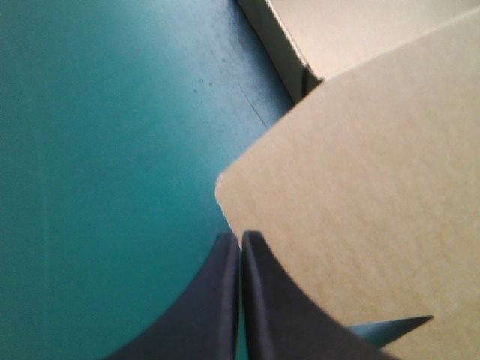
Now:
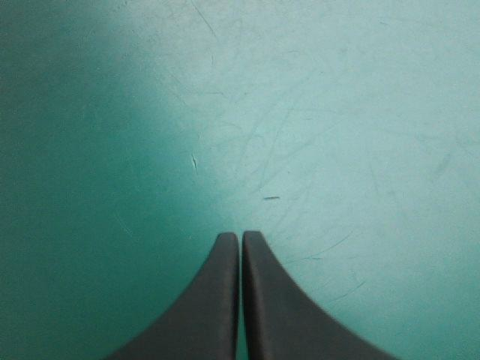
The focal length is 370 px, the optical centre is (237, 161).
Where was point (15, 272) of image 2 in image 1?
[134, 298]
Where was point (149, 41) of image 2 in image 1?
[218, 133]
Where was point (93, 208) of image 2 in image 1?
[184, 255]
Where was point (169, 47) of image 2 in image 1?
[232, 138]
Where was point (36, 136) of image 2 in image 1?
[143, 203]
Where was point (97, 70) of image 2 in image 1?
[183, 155]
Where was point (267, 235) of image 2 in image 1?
[304, 278]
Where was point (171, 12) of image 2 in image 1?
[233, 111]
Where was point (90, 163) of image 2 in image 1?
[180, 223]
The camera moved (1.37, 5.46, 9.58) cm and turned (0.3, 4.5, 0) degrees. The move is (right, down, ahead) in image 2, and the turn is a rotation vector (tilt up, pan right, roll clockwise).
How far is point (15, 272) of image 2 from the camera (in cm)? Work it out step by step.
In image 1: (134, 298)
Lens distortion: small
With the camera's turn undone = (134, 298) rotated by (-0.3, -4.5, 0) degrees = (102, 304)
Parallax in x = 102 - 15 = 87 px
Pixels from centre = 102 - 237 = -135 px
Depth = (focal length · move right - pixels from centre · move ahead) / parallax = (370 · 1.37 - (-135) · 9.58) / 87 = (506.9 - (-1293.3)) / 87 = 1800.2 / 87 = 20.7 cm
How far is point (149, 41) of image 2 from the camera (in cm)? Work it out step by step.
In image 1: (218, 133)
Lens distortion: small
With the camera's turn undone = (218, 133) rotated by (-0.3, -4.5, 0) degrees = (189, 135)
Parallax in y = 135 - 41 = 94 px
Pixels from centre = 135 - 161 = -26 px
Depth = (focal length · move down - pixels from centre · move ahead) / parallax = (370 · 5.46 - (-26) · 9.58) / 94 = (2020.2 - (-249.08)) / 94 = 2269.28 / 94 = 24.1 cm
